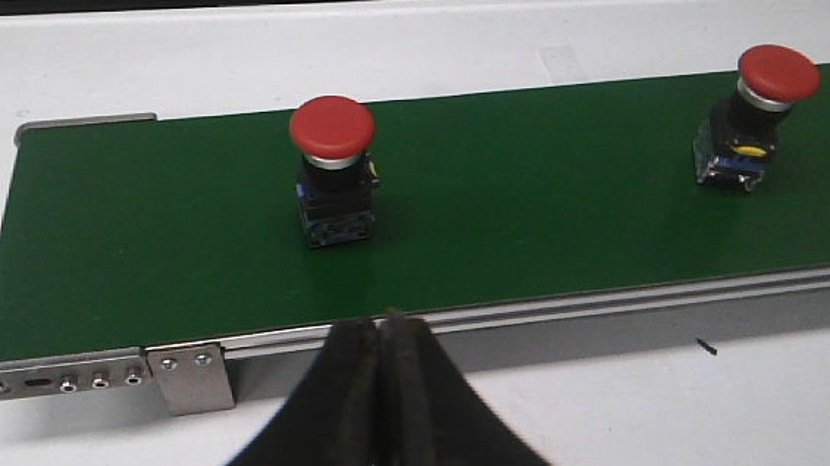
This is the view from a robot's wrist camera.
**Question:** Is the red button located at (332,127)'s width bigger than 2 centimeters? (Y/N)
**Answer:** Y

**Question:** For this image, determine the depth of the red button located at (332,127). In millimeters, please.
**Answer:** About 316 millimeters

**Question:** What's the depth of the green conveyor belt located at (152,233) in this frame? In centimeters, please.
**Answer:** About 36.9 centimeters

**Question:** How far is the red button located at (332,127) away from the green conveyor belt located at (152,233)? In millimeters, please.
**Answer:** About 119 millimeters

